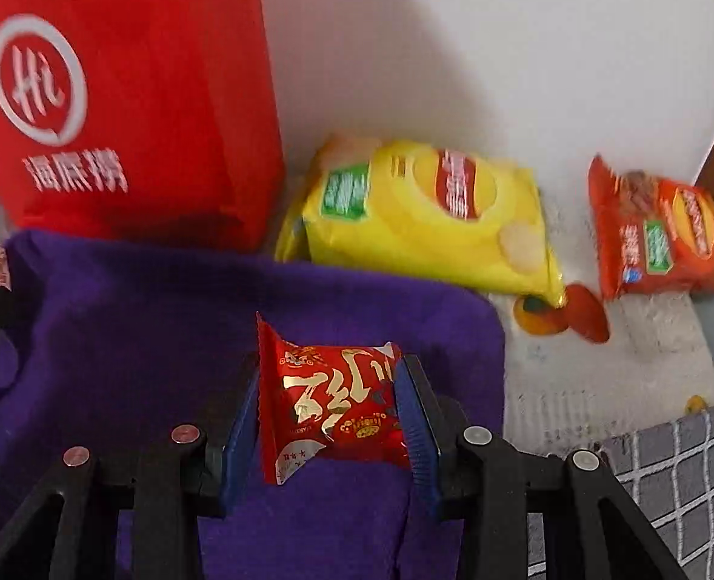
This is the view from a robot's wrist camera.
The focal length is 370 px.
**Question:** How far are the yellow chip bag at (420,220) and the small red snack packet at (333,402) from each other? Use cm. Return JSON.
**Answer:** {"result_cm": 13.8}

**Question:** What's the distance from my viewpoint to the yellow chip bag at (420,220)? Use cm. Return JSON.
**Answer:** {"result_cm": 21.8}

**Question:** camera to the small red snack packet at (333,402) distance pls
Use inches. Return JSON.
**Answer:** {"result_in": 4.4}

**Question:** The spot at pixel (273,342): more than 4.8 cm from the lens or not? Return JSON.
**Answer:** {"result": true}

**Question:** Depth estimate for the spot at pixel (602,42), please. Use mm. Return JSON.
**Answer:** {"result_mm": 189}

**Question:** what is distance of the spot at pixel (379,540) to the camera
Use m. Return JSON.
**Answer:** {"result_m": 0.142}

